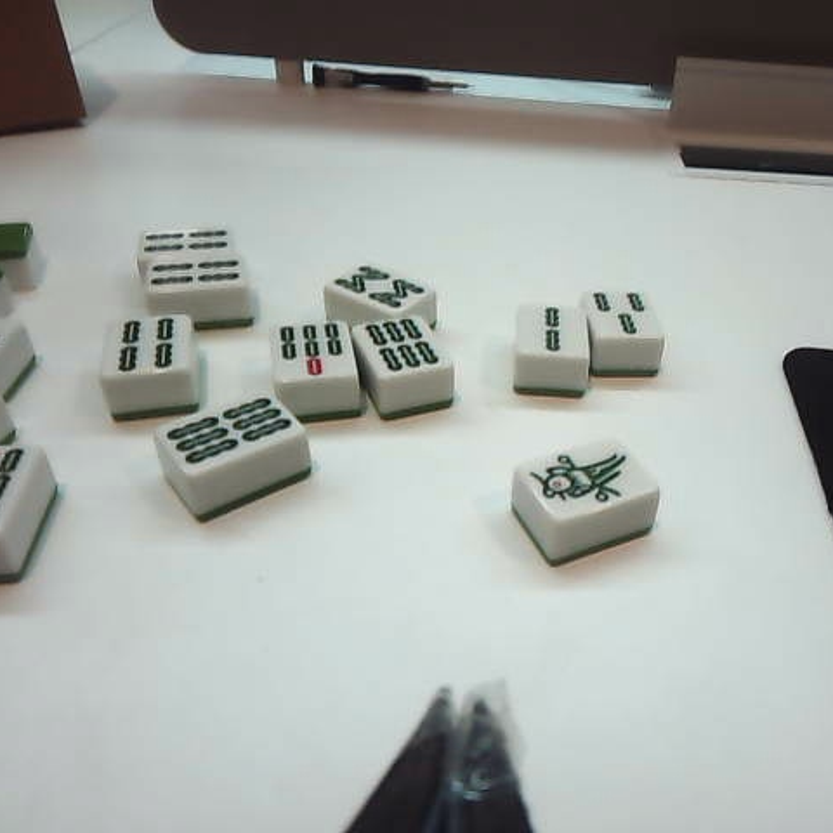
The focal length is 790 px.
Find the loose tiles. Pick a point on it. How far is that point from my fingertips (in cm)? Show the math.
Where the fingertips would meet: pixel (456, 734), depth: about 9.5 cm
Loose tiles: pixel (320, 375), depth: about 31.1 cm
Ahead = object depth - fingertip depth = 31.1 - 9.5 = 21.6 cm
Right of the fingertips: about -7.5 cm
Down from the fingertips: about -5.5 cm
Distance = sqrt(ahead^2 + right^2 + down^2) = sqrt(21.6^2 + (-7.5)^2 + (-5.5)^2) = 23.5 cm
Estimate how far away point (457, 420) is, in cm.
33.0
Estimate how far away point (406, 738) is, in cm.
21.7
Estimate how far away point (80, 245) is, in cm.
42.6
